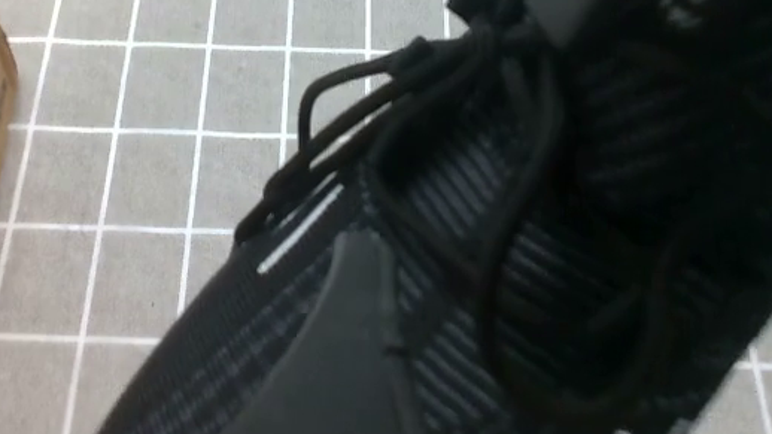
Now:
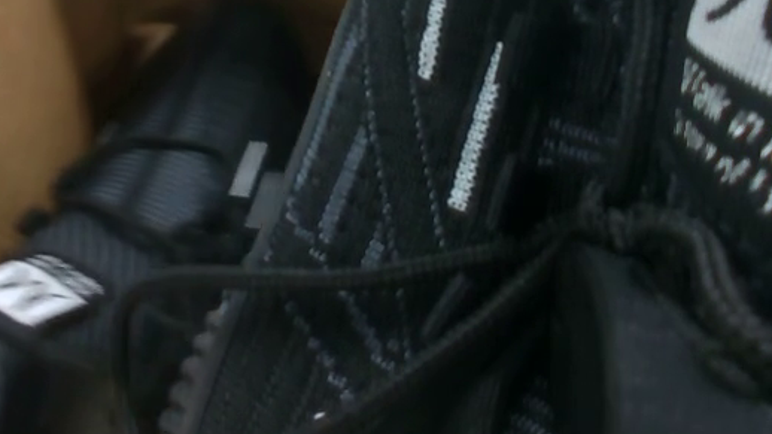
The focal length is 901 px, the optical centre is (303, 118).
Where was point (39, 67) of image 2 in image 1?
out of view
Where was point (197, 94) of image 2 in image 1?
out of view
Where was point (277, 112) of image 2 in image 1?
out of view
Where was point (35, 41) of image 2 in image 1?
out of view
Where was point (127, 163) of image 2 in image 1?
out of view
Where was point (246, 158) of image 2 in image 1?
out of view
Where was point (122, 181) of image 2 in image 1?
out of view
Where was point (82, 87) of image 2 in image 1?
out of view
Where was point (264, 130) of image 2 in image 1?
out of view
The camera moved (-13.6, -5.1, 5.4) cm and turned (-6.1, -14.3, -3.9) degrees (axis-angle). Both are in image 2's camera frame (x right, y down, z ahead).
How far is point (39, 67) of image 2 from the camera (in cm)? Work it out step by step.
Same point in image 1: out of view, so can't triangulate
Depth ≈ 36.8 cm
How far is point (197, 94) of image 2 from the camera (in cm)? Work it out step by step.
Same point in image 1: out of view, so can't triangulate
Depth ≈ 37.1 cm
